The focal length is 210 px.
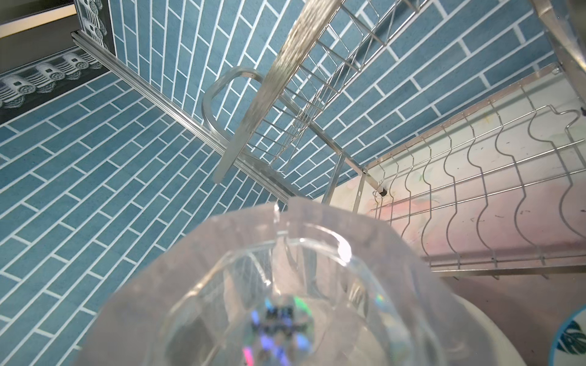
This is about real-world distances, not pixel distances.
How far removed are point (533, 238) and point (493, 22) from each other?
34.5cm

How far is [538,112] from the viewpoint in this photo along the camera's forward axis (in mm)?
324

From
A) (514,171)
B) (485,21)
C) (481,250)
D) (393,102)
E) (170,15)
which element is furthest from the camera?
(170,15)

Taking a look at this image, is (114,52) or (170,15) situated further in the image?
(114,52)

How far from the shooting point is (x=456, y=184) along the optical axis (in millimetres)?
365

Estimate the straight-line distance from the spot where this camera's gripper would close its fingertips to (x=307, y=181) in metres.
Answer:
0.745

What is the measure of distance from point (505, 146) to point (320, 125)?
410mm

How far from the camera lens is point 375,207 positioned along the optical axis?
1.656ft

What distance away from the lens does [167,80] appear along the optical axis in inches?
27.53

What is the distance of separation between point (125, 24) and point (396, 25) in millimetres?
735

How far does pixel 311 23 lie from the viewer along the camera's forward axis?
0.349 ft

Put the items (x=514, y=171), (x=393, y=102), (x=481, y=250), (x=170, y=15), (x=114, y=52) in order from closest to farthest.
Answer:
(x=481, y=250) < (x=514, y=171) < (x=393, y=102) < (x=170, y=15) < (x=114, y=52)

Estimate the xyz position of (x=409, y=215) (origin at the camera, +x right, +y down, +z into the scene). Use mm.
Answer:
(219, 44, 407)

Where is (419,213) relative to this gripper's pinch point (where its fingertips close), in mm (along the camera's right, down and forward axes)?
(231, -13, 297)

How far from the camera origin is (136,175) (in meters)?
0.649

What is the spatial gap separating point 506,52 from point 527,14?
52mm

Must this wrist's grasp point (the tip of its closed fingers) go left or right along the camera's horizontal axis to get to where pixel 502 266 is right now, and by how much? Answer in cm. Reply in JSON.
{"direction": "right", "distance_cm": 25.2}

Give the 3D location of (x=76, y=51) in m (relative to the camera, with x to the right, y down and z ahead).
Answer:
(-0.719, -0.427, 0.670)

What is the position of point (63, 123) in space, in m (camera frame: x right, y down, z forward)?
(-0.672, -0.184, 0.591)

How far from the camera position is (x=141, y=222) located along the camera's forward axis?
2.022 feet

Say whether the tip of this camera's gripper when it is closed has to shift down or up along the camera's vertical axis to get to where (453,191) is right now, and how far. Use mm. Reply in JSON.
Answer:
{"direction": "up", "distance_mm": 51}

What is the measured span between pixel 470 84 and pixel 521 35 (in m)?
0.089

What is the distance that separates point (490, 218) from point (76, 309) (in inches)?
33.72

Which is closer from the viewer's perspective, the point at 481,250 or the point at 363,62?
the point at 481,250

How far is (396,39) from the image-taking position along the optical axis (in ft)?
1.359

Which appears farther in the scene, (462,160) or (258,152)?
(258,152)

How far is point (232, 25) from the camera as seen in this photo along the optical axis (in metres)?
0.503
